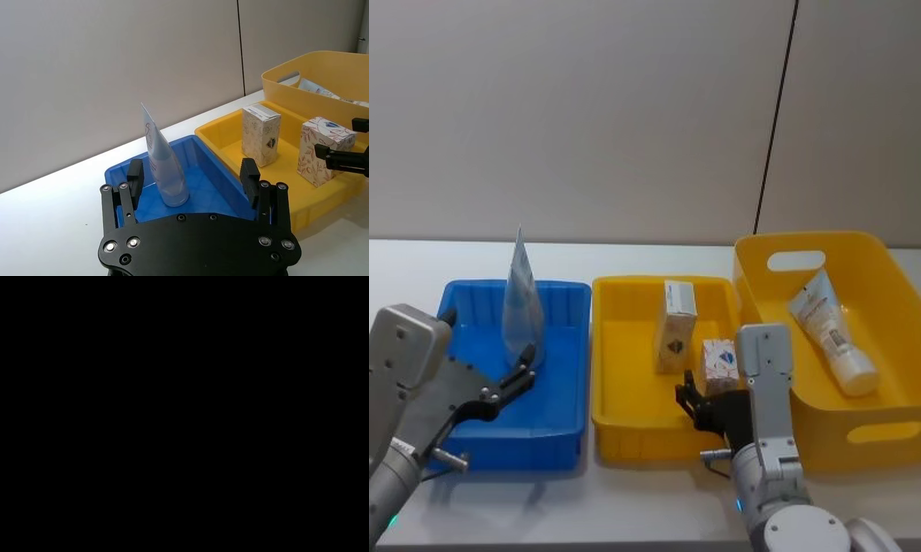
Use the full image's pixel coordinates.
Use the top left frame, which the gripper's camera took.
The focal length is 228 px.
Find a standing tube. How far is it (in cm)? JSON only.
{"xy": [162, 168], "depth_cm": 32.0}
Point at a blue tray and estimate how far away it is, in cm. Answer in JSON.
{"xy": [204, 166], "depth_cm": 40.8}
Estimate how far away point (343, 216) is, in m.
0.31
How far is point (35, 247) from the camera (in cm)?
36.2
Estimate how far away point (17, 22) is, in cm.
37.0
